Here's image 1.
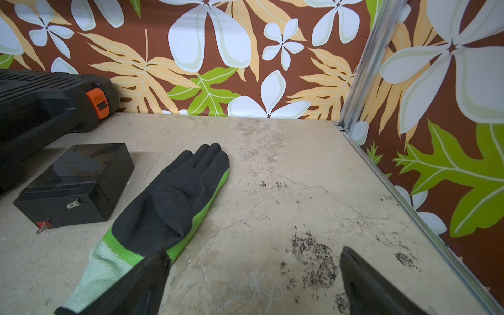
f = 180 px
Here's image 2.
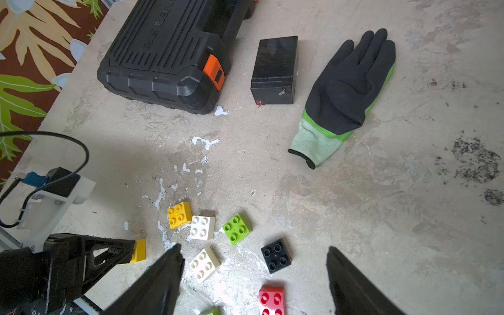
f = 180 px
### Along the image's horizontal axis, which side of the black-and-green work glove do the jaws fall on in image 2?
Left.

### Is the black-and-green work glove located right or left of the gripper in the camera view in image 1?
Left.

